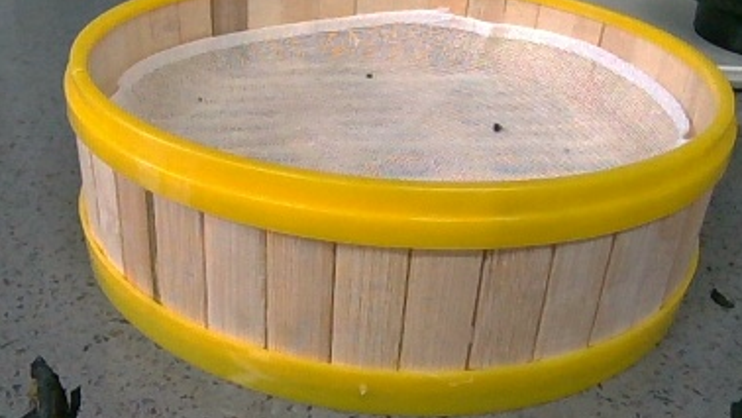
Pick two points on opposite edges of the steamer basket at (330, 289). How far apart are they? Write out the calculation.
Real size: about 17.7 cm
Edges: (83, 171), (703, 213)
Apparent size = sqrt((703 - 83)^2 + (213 - 171)^2) = 621 px
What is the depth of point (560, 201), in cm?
18.3
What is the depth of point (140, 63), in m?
0.305
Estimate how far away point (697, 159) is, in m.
0.206
